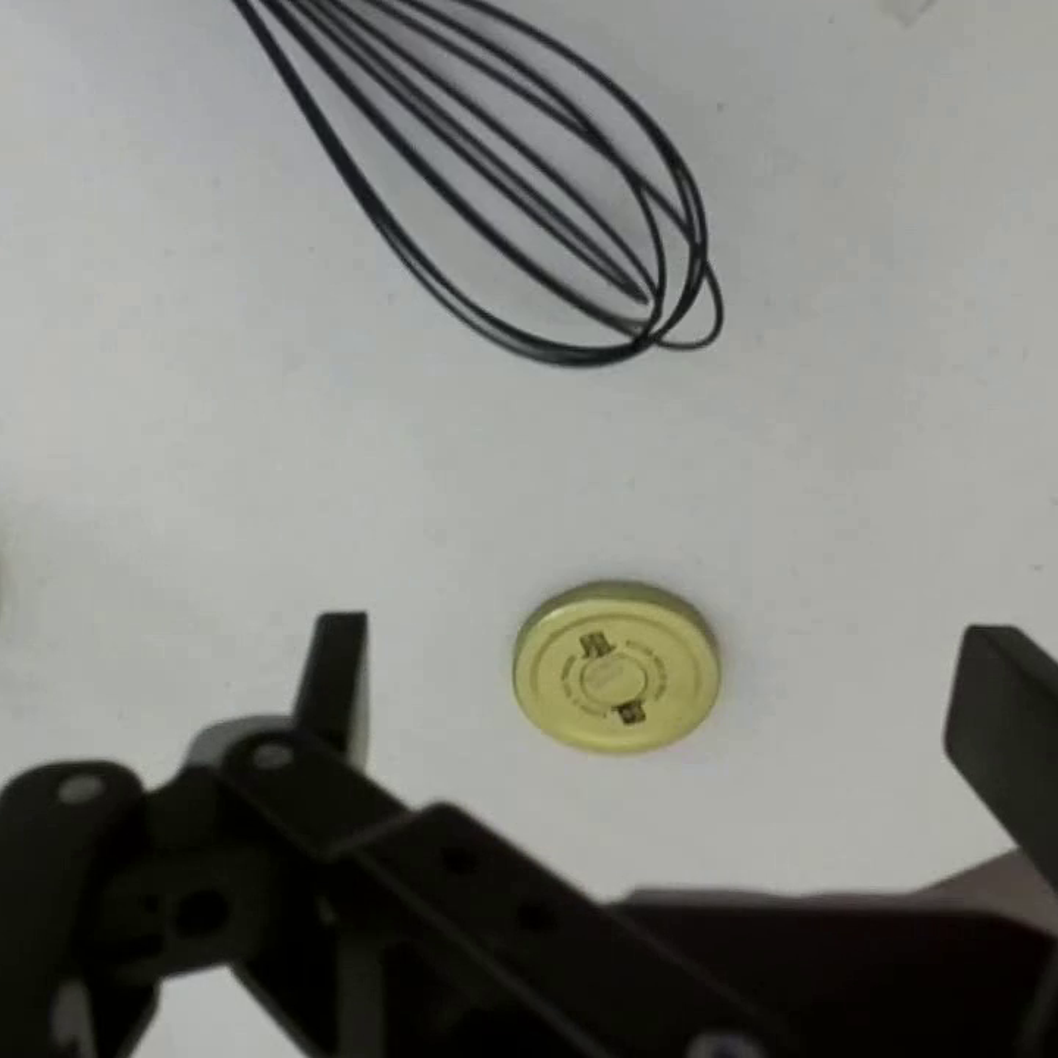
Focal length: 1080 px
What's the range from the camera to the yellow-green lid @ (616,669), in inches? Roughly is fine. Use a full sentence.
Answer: Seen from the camera, the yellow-green lid @ (616,669) lies at a depth of 14 in.
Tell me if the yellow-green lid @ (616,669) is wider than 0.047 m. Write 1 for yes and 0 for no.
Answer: 1
